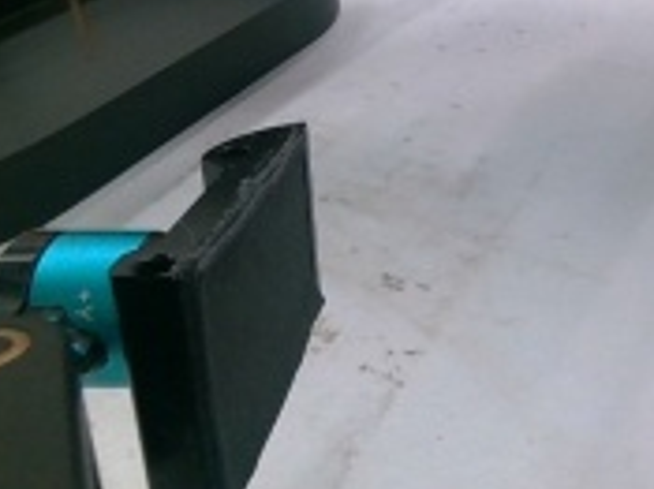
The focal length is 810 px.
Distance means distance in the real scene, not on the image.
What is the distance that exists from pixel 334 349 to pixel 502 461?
60 millimetres

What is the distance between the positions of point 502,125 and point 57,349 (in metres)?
0.273

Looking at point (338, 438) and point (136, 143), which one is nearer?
point (338, 438)

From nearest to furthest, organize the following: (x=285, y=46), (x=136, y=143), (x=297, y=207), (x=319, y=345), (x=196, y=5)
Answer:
(x=297, y=207) → (x=319, y=345) → (x=136, y=143) → (x=285, y=46) → (x=196, y=5)

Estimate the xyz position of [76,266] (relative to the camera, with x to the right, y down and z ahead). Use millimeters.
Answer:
(-25, 2, 89)

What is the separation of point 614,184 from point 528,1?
0.170 meters

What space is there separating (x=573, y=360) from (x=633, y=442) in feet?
0.100

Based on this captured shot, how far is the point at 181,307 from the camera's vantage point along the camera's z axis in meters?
0.078

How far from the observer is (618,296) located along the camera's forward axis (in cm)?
24.2

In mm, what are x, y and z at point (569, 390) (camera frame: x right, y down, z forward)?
(66, 40, 218)

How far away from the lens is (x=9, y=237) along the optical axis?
11.66 inches

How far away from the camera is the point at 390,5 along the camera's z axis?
16.74 inches

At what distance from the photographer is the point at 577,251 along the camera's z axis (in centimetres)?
25.9

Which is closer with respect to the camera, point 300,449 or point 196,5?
point 300,449

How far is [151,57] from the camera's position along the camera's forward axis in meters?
0.398

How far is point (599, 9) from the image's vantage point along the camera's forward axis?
0.404 metres

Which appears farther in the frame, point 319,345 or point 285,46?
point 285,46

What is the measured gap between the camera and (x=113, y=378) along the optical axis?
0.089 meters

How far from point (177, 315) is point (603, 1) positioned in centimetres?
39.2

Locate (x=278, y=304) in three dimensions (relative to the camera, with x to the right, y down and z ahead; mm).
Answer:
(-5, 7, 98)

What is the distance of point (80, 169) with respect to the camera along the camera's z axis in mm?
306

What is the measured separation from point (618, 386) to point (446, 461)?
0.172 feet

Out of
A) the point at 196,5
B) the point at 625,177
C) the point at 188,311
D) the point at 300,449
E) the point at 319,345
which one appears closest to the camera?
the point at 188,311
